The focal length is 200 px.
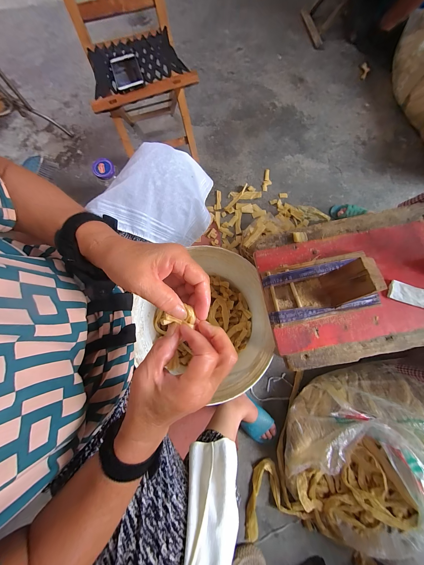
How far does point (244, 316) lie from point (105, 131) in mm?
1044

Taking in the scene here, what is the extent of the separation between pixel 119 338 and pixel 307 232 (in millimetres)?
359

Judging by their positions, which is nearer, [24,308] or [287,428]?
[24,308]

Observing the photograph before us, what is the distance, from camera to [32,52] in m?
1.049

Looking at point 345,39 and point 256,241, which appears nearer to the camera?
point 256,241

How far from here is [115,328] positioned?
1.045 feet

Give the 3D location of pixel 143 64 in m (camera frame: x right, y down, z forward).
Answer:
(-0.205, -0.656, 0.602)

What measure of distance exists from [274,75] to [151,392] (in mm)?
1426

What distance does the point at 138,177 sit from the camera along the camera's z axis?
370 mm

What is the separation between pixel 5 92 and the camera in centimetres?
76.9

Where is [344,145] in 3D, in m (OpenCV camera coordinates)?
(0.586, -0.606, 0.886)

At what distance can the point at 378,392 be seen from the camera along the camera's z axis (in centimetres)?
57.8

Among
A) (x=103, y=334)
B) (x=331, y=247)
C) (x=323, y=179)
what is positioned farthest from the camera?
(x=323, y=179)

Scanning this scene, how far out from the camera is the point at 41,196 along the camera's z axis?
0.237 meters

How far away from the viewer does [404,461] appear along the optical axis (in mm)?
505

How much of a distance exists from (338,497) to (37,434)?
32.64 inches

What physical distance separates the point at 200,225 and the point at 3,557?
1.759 ft

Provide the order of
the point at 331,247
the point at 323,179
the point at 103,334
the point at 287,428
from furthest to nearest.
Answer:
the point at 323,179 > the point at 287,428 > the point at 331,247 > the point at 103,334

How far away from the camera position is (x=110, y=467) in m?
0.196

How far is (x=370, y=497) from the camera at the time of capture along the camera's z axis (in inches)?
22.12

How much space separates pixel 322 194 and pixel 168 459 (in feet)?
3.290

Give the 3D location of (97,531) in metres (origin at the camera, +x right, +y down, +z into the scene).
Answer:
(-0.114, 0.248, 0.199)
